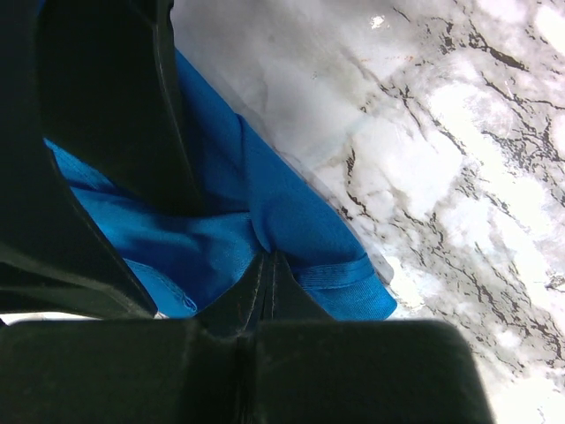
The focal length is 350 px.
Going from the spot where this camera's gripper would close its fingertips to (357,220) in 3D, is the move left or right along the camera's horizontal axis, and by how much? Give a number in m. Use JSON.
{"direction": "right", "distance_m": 0.036}

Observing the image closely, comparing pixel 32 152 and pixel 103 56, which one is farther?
pixel 103 56

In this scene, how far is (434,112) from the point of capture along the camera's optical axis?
12.0cm

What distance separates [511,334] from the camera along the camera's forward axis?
0.475 ft

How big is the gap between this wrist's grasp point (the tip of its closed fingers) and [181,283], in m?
0.043

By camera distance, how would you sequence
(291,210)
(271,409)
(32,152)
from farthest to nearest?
(291,210) > (32,152) > (271,409)

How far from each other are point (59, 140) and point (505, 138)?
154mm

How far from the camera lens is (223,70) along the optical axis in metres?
0.131

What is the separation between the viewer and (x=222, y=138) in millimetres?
135

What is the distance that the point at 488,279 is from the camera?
0.453ft

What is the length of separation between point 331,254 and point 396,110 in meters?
0.059

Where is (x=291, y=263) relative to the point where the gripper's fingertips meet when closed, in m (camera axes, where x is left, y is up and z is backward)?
(-0.009, -0.001, 0.005)

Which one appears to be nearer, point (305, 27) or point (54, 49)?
point (54, 49)

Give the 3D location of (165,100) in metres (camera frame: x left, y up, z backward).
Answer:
(0.036, 0.034, -0.104)

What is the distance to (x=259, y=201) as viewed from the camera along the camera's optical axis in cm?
13.8

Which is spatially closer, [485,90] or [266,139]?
[485,90]

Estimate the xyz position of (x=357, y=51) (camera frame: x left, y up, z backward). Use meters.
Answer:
(-0.025, 0.056, -0.118)

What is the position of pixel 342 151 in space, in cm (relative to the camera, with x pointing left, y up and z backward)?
(-2.2, 2.4, -13.2)

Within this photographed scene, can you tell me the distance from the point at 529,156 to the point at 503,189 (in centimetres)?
1.3

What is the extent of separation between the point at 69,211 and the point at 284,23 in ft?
0.309

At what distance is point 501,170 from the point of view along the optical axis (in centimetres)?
12.2

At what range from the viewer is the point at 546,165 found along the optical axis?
118 mm

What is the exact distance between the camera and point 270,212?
5.48 inches

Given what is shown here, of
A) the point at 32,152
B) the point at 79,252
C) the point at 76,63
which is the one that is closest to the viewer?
the point at 32,152

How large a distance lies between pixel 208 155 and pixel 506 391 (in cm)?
16.9

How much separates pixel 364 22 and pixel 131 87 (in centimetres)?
7.7

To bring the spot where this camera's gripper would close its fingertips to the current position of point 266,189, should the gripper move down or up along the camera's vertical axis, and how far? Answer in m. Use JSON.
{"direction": "up", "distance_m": 0.029}
